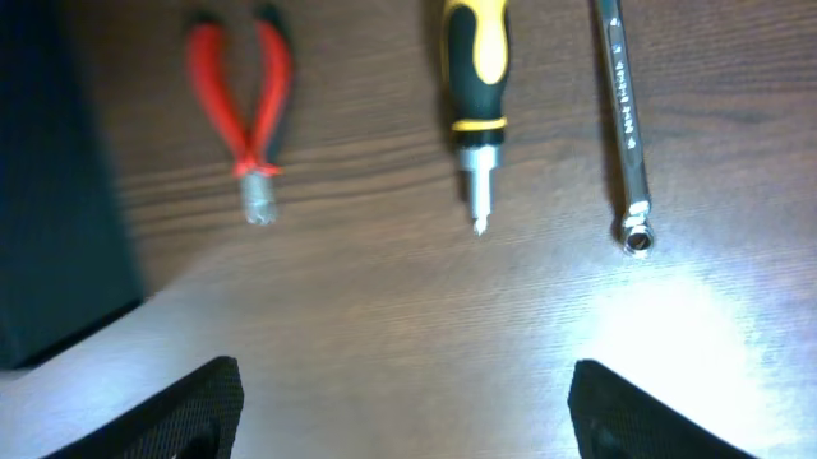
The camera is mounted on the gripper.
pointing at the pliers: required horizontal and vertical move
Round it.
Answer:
left 8 cm, up 2 cm
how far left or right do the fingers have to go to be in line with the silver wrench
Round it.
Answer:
right 12 cm
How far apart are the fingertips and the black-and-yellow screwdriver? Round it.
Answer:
15 cm
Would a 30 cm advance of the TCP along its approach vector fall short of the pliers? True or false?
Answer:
false
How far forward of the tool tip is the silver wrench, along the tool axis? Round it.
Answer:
12 cm
